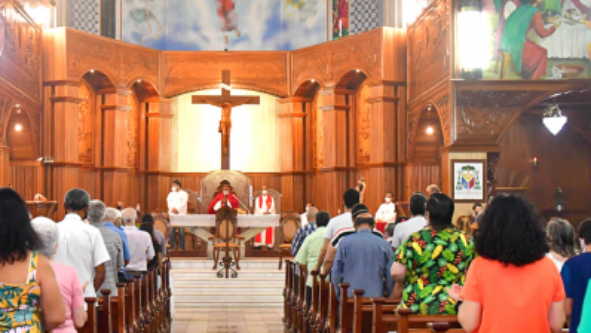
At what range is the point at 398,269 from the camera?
542cm

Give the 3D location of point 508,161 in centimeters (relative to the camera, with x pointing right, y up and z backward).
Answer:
(484, 10, -2131)

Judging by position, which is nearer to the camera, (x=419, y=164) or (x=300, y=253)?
(x=300, y=253)

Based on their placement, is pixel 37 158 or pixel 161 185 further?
pixel 161 185

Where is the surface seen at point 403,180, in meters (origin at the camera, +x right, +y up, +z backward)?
(2.36, -0.32, -20.39)

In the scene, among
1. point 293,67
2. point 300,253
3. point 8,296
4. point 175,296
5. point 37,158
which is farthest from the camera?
point 293,67

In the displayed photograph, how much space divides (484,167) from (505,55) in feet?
6.39

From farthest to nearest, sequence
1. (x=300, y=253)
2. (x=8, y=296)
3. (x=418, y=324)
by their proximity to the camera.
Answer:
(x=300, y=253) > (x=418, y=324) > (x=8, y=296)

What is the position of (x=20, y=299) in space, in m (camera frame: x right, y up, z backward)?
(-1.20, -0.58, -3.85)

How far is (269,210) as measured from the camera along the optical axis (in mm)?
20764

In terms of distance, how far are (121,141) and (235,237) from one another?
4.83 m

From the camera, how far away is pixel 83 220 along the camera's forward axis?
7.21 metres

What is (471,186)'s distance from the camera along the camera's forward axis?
16303mm

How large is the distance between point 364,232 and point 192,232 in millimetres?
13354

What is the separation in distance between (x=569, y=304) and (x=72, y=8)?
17974mm

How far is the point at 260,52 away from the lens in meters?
23.0

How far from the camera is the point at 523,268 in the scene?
4005 mm

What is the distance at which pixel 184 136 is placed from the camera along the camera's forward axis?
23765 mm

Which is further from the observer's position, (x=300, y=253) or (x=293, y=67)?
(x=293, y=67)

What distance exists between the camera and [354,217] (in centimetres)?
796

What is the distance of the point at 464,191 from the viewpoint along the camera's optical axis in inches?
641

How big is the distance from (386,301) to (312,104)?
17.1 m

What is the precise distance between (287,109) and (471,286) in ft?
64.3
